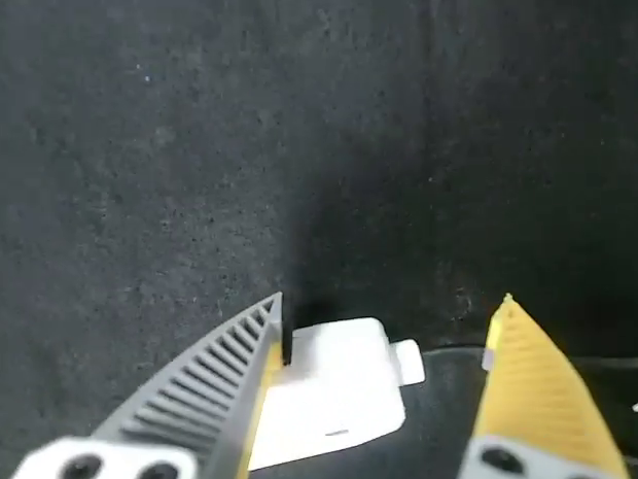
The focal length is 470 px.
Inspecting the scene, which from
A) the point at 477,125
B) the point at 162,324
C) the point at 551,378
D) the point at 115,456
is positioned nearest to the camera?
the point at 115,456

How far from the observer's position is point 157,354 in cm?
14.2

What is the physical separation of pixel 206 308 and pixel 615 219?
113 mm

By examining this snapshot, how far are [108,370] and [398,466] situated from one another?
0.094 meters

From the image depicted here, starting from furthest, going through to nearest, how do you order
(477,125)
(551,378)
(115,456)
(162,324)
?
(162,324), (477,125), (551,378), (115,456)

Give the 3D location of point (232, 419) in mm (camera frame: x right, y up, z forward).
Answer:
(-16, -34, 88)

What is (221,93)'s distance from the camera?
0.393 feet

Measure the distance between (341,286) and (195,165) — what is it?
0.052m

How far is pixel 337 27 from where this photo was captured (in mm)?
113

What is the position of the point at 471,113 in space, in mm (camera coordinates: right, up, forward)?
(38, 31, 117)

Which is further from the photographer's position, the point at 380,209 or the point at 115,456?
the point at 380,209

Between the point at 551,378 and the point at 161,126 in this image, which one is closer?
the point at 551,378

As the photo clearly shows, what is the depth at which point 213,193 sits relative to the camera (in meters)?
0.127

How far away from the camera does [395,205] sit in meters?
0.125

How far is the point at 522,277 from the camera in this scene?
0.419 ft

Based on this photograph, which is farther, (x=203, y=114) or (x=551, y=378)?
(x=203, y=114)

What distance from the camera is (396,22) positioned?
11.2 cm

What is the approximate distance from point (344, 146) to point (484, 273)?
0.051 metres

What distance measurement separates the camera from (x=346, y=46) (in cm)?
11.4

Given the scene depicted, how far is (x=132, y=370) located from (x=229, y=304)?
39 millimetres

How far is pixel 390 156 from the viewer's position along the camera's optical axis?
121 millimetres

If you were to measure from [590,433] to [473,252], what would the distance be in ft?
0.176

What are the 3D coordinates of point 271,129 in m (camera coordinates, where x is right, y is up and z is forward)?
(-0.013, 0.029, 0.122)
